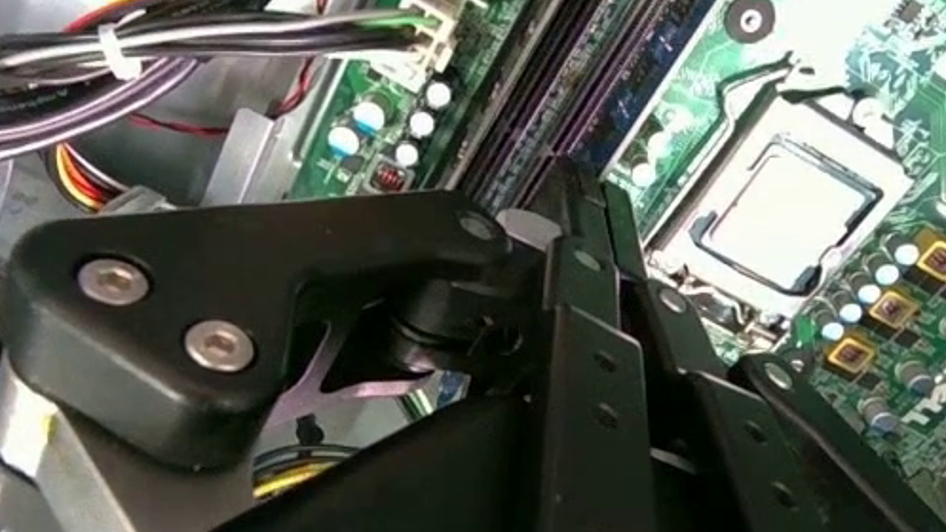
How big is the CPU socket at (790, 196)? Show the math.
Actual span ≈ 5.5 cm
Endpoints: (720, 289), (847, 123)
Span in pixels = √((847 − 720)² + (289 − 123)²) = 209 px
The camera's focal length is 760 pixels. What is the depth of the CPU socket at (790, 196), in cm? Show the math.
Depth = focal length × actual span / span in pixels = 760 × 5.5 / 209 = 20.0 cm
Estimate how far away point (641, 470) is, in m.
0.079
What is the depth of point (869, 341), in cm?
21.9
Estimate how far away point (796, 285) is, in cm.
20.9
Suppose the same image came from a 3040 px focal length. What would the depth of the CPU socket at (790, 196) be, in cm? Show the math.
Depth = focal length × actual span / span in pixels = 3040 × 5.5 / 209 = 80.0 cm
